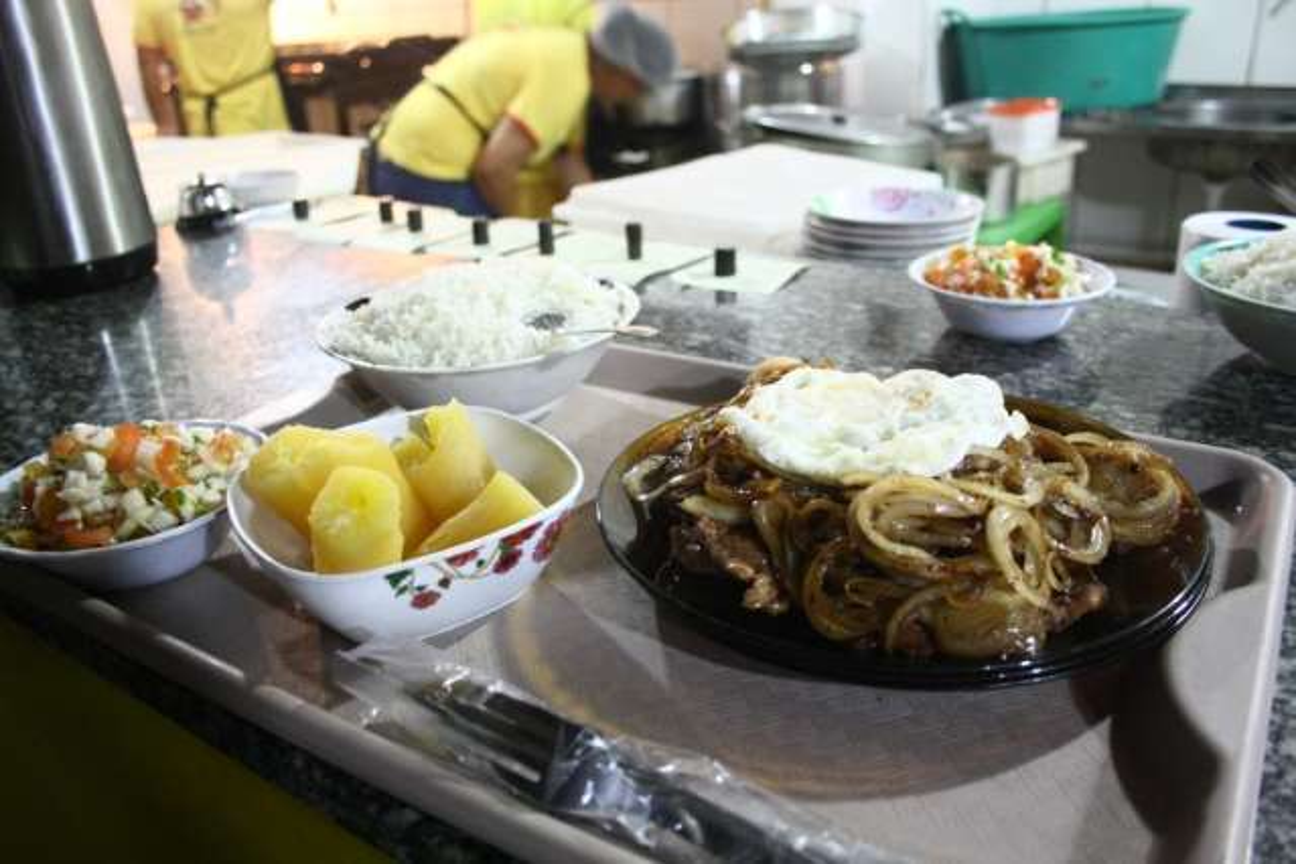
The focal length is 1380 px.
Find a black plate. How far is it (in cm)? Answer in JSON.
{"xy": [800, 648], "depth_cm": 52.8}
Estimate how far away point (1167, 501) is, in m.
0.590
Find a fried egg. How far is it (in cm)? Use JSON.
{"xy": [871, 420], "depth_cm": 61.8}
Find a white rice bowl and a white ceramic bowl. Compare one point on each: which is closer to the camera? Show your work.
White rice bowl: pixel (473, 315), depth ≈ 76.4 cm
White ceramic bowl: pixel (441, 570), depth ≈ 55.5 cm
Comparison: 55.5 < 76.4
Closer to the camera: white ceramic bowl
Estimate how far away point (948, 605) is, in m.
0.535
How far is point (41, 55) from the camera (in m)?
1.002
